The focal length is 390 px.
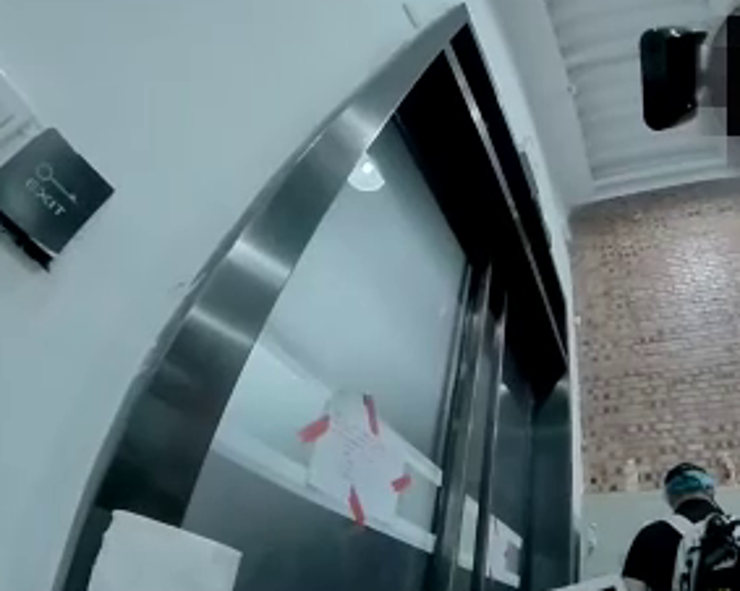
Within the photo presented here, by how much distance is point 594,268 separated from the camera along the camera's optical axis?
3715 mm

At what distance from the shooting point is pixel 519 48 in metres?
3.831

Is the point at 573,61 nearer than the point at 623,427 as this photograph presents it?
No

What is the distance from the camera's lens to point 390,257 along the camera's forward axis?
1194mm

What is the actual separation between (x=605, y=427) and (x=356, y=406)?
2393 millimetres

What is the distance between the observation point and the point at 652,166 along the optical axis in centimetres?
445.0

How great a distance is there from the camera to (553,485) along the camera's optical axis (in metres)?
1.795

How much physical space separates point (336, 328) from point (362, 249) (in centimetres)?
26.4

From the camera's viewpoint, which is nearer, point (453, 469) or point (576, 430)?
point (453, 469)

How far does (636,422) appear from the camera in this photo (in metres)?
2.282

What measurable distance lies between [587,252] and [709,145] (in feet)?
8.141

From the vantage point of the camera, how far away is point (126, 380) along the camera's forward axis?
338mm

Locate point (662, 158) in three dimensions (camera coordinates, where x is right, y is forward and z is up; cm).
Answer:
(359.6, 433.7, 204.5)

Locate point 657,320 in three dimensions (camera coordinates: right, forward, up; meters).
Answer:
(2.430, 2.840, -0.087)

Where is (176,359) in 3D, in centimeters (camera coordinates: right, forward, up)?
(-17.0, 34.6, -4.8)

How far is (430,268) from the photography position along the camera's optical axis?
140.7 cm

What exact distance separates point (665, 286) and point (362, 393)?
11.402 ft

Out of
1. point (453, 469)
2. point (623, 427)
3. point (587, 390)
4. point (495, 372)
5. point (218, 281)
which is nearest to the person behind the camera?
point (218, 281)

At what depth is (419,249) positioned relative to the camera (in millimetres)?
1369

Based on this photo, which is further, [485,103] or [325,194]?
[485,103]

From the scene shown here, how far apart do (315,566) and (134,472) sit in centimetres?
50.0

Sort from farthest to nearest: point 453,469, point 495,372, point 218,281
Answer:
point 495,372 → point 453,469 → point 218,281

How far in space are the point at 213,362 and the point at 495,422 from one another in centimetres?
122.8
